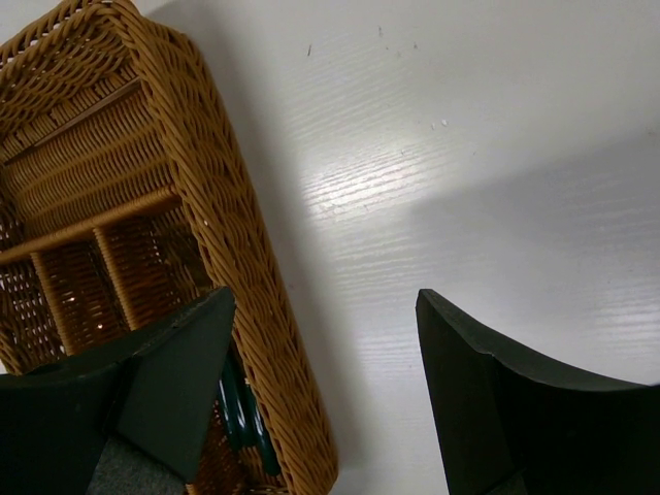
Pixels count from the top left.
What's the depth to point [292, 184], in centimetres? Roughly is fine. Format: JSON
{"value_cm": 28}
How far is point [378, 402] from where the picture was taken, in centimetres? Roughly is fine. Format: JSON
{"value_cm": 30}
Can you tell me which is farther away, point [402, 120] or point [340, 464]? Format: JSON
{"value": "point [340, 464]"}
What's nearer the camera in this picture, point [159, 454] or point [365, 212]? Format: JSON
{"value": "point [159, 454]"}
Distance, point [463, 155] to point [292, 184], in centimetres? Roughly is fine. Format: JSON
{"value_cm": 11}
